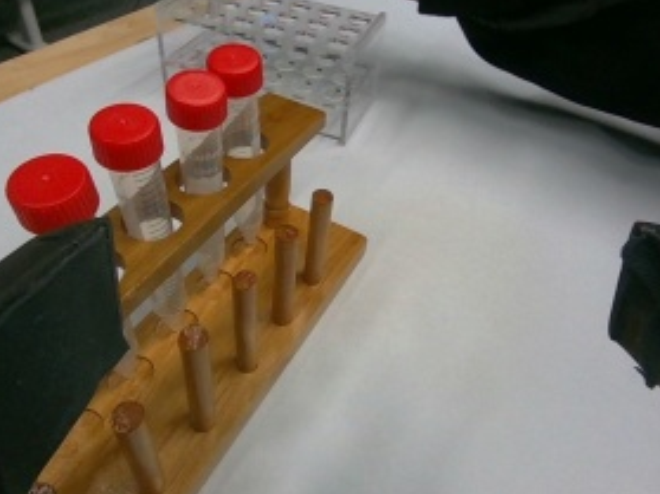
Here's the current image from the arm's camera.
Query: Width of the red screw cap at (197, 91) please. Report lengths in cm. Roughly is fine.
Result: 2 cm
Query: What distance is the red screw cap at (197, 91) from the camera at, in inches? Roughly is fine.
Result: 7 in
